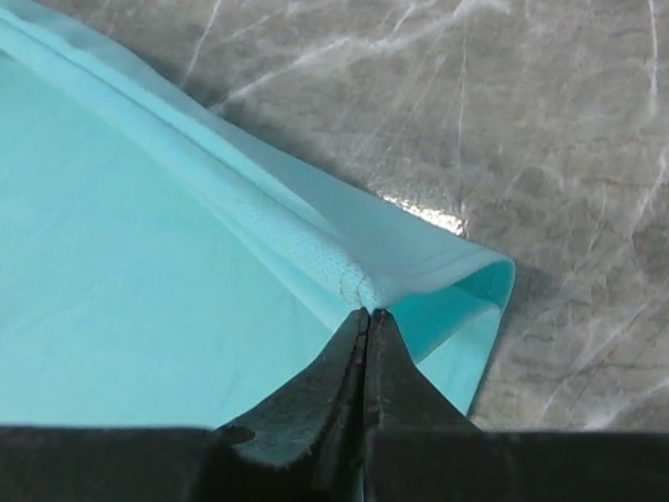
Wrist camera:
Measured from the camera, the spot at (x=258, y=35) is 295 millimetres away.
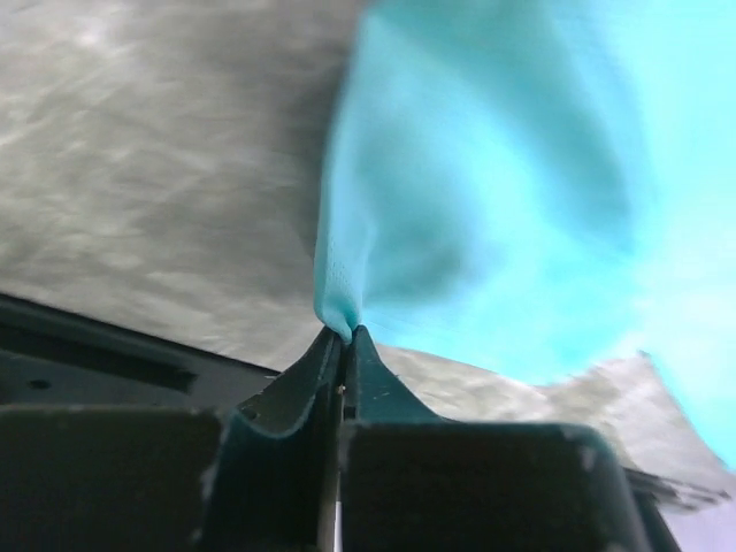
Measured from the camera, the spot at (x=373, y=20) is 96 millimetres away.
